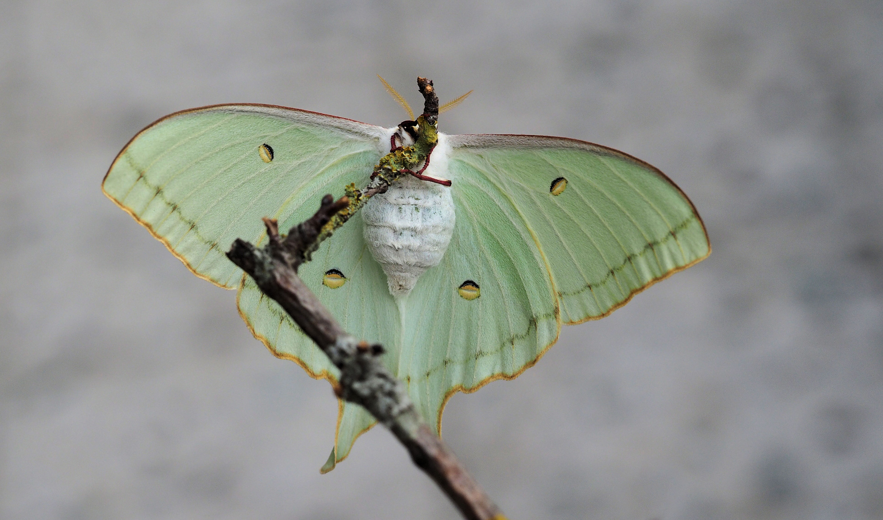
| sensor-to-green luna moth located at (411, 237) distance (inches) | 6 |
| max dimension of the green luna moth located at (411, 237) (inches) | 4 |
